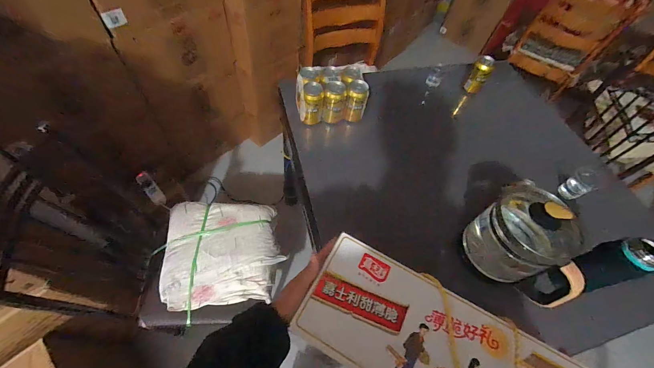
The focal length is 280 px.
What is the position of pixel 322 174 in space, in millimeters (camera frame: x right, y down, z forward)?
(-15, -36, 1017)

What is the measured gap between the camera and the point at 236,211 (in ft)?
3.418

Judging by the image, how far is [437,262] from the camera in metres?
0.848

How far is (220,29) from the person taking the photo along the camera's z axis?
1204mm

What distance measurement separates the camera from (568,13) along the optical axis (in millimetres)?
1802

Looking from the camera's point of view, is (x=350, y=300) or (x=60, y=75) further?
(x=60, y=75)

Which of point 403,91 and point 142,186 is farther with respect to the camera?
point 142,186

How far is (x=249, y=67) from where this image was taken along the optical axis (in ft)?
4.569

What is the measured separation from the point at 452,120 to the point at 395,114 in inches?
8.43

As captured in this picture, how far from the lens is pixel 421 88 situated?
1.051 meters

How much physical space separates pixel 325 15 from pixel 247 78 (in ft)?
1.677

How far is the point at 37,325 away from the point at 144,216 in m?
0.550

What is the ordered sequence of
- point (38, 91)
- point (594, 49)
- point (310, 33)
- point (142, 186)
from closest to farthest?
1. point (38, 91)
2. point (142, 186)
3. point (310, 33)
4. point (594, 49)

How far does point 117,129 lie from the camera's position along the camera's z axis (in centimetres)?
116.0

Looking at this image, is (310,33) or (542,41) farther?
(542,41)

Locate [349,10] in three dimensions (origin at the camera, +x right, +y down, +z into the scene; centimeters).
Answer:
(11.4, -88.9, 143.0)

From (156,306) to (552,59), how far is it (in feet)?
8.405

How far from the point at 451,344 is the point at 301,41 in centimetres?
138.7

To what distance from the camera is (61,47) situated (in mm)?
897

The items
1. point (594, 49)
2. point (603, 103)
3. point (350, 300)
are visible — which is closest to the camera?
point (350, 300)

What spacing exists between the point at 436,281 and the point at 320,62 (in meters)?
1.586

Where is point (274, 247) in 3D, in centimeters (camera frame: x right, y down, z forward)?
(-18.9, 22.7, 100.1)

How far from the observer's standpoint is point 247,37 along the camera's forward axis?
128.1 centimetres
